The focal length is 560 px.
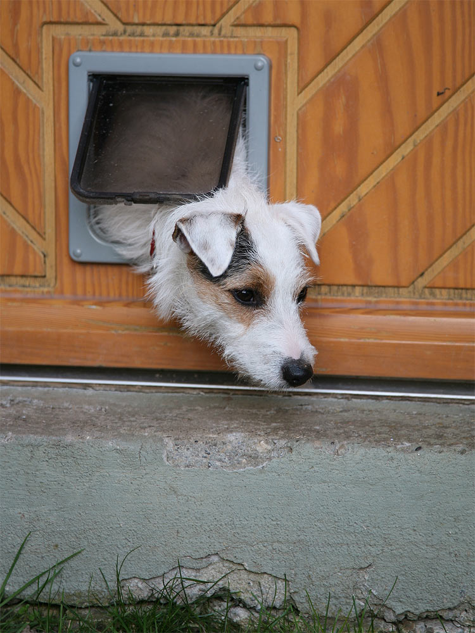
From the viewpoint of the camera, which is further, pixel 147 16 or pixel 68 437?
pixel 147 16

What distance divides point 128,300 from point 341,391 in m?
1.20

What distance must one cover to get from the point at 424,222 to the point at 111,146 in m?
1.59

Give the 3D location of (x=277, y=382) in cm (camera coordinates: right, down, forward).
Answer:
(16, 26, 225)

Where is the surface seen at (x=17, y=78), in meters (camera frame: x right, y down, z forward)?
(-1.11, -1.20, 2.84)

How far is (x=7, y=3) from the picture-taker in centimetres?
279

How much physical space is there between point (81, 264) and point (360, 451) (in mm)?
1677

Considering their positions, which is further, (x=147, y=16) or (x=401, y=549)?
(x=147, y=16)

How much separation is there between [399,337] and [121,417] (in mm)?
1428

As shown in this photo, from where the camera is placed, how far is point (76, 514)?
230 cm

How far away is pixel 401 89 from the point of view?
2738 mm

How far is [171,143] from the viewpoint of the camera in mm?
2713

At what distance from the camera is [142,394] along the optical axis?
2.86m

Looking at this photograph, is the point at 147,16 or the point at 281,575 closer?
the point at 281,575

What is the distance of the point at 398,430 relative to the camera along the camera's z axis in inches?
96.8

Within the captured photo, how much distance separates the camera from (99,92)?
9.09 ft

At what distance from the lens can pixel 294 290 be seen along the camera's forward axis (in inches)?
93.6

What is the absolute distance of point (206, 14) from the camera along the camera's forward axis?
2.76m

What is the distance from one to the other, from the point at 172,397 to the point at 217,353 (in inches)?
12.4

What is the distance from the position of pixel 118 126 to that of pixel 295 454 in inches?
69.0

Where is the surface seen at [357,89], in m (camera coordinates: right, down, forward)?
(0.59, -1.11, 2.76)
